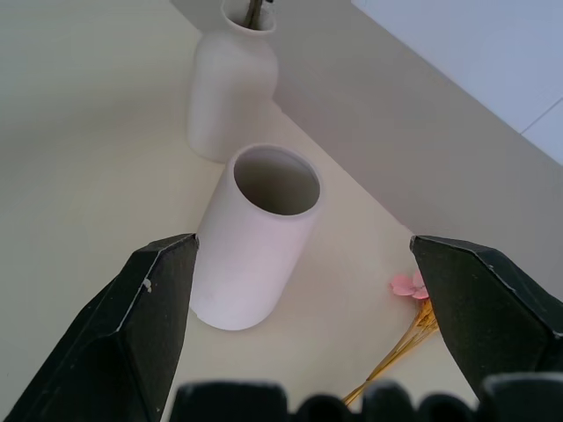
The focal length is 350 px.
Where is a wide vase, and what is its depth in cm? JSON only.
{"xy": [258, 232], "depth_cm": 19.3}
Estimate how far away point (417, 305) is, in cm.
36.1
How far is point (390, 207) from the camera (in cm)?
43.8
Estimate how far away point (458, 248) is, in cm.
8.0
